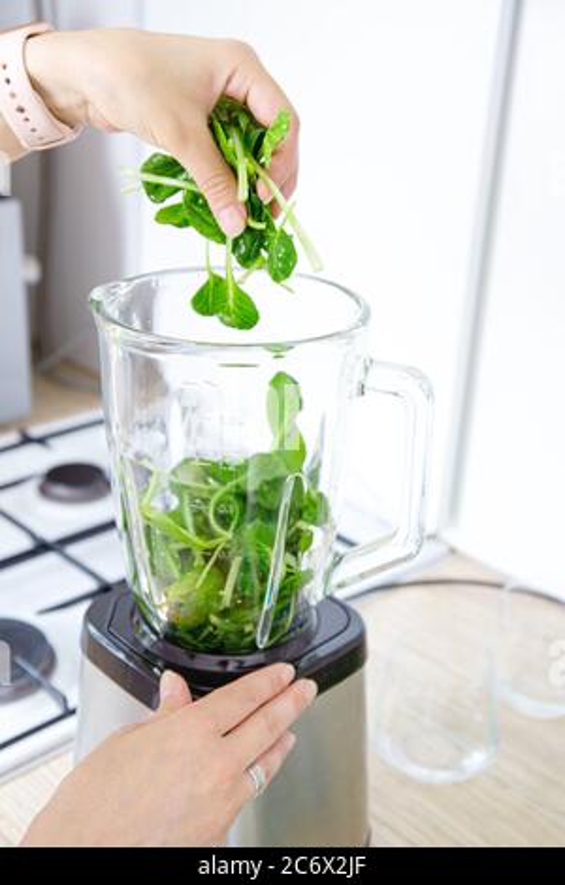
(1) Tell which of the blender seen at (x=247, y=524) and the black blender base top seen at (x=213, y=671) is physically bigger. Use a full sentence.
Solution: In reality, between the black blender base top seen at (x=213, y=671) and the blender seen at (x=247, y=524), the bigger object is the blender.
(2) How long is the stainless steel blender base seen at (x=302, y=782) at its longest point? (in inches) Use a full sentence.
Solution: From one end to the other, the stainless steel blender base seen at (x=302, y=782) is roughly 6.9 in.
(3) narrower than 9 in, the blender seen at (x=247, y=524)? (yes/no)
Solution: yes
